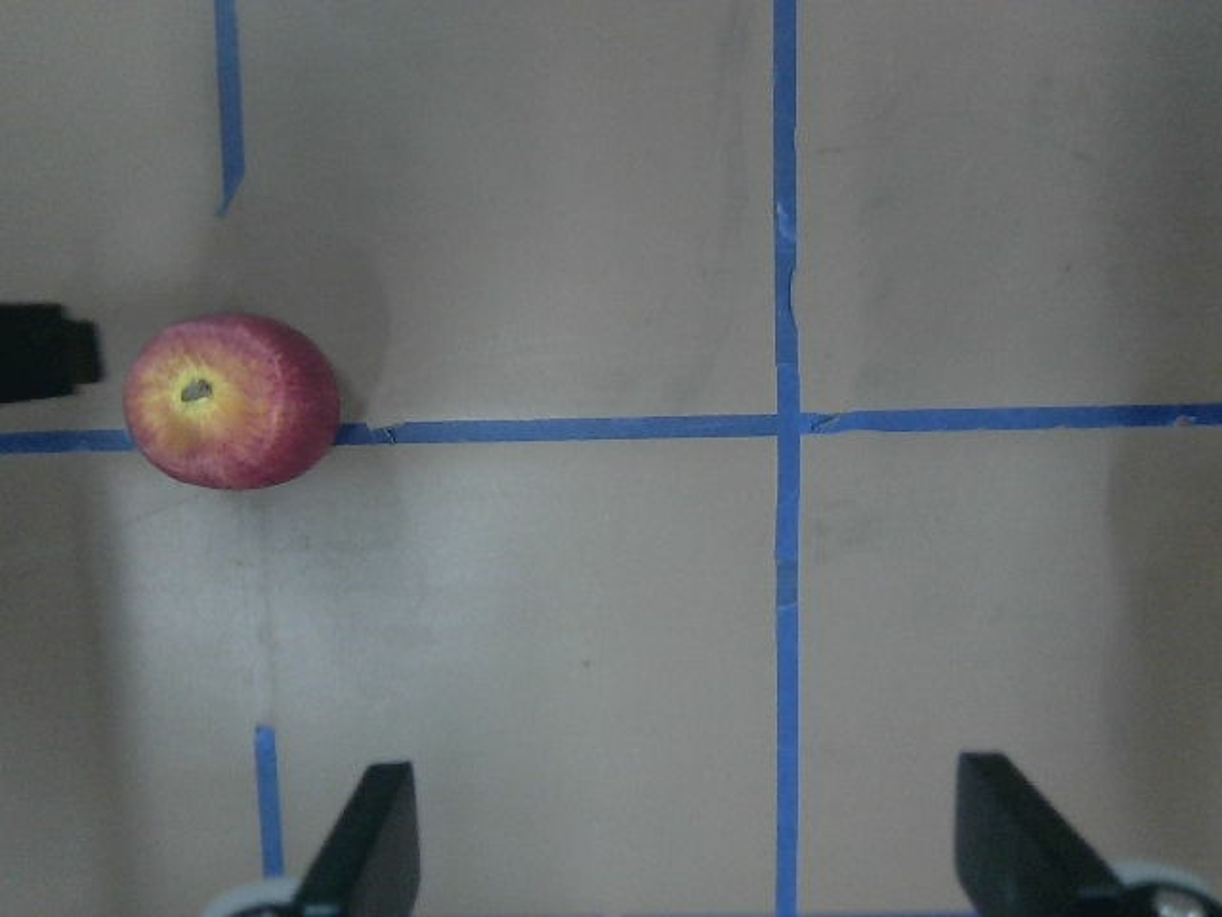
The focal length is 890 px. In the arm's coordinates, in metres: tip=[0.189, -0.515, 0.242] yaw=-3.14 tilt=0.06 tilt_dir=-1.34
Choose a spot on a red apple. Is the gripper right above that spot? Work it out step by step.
Red apple: pixel (231, 396)
Where the gripper would land: (651, 558)
Gap right in the image ≈ -0.159 m
Gap up in the image ≈ 0.075 m
Image right, in the arm's axes = (cos(yaw), sin(yaw)) = (cos(-3.14), sin(-3.14)) = (-1.000, -0.002)
Image up, in the arm's axes = (-sin(yaw), cos(yaw)) = (0.002, -1.000)
Move = gap right * image right + gap up * image up = -0.159 * (-1.000, -0.002) + 0.075 * (0.002, -1.000) = (0.159, -0.075) m
Target = tip + move = (0.189, -0.515) + (0.159, -0.075) = (0.348, -0.590) m
Length of the move = sqrt(0.159^2 + (-0.075)^2) = 0.176 m
Lined up (within 0.02 m)? 0.176 >= 0.02, so no
